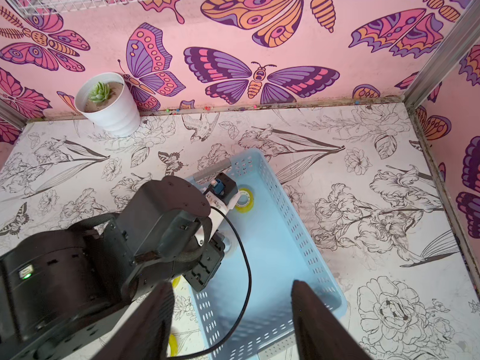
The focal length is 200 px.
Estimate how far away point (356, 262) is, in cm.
38.4
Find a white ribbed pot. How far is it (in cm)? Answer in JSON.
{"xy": [116, 119], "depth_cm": 51.4}
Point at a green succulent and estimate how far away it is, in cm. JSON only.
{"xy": [100, 92], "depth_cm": 50.9}
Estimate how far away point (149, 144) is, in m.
0.56
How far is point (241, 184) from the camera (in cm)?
47.2
